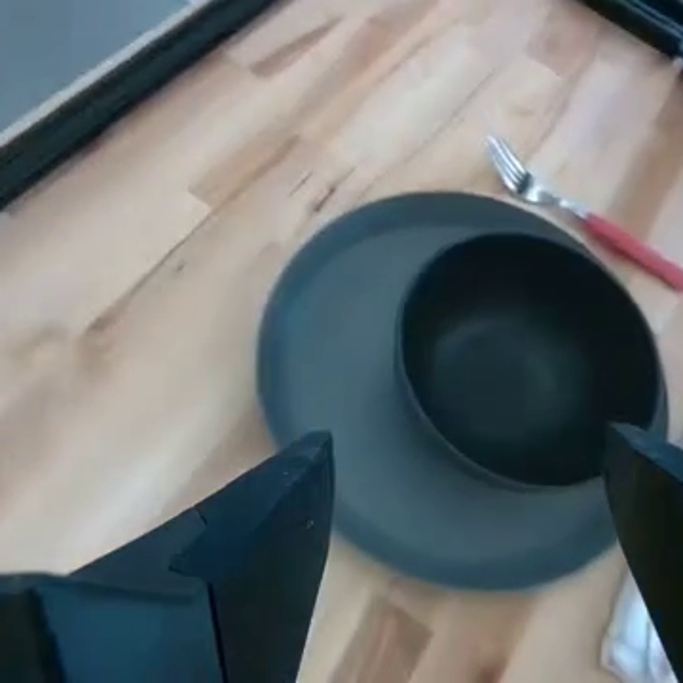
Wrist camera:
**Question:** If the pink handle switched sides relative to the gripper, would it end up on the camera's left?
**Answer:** Yes

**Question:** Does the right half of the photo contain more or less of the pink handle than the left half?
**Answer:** More

